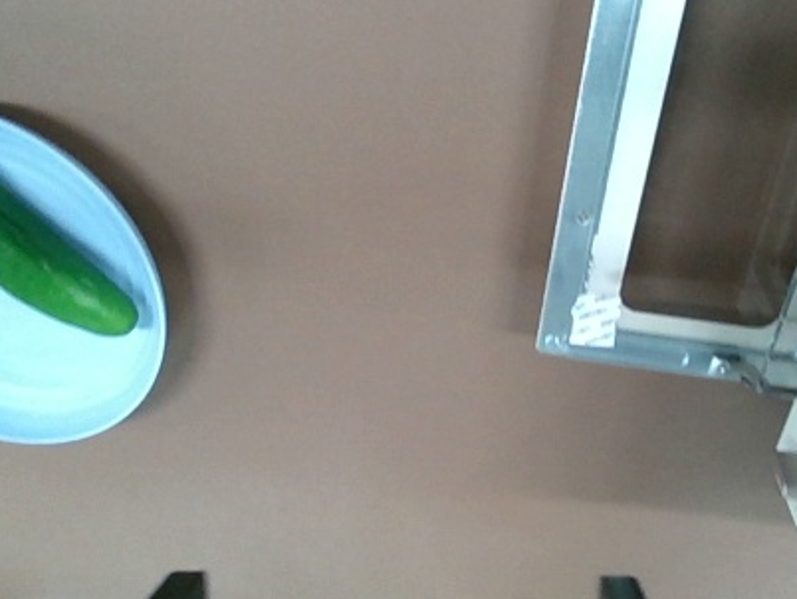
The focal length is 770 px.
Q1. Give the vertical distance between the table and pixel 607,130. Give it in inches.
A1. 1.3

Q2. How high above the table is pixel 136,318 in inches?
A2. 0.9

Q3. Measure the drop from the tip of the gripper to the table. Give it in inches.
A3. 11.9

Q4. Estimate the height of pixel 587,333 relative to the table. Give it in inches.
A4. 1.5

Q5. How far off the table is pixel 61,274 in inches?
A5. 1.3

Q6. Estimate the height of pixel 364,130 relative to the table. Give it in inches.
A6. 0.0

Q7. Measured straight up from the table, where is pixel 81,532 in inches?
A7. 0.0

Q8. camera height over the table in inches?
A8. 16.1

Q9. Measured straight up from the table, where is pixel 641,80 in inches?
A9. 1.3

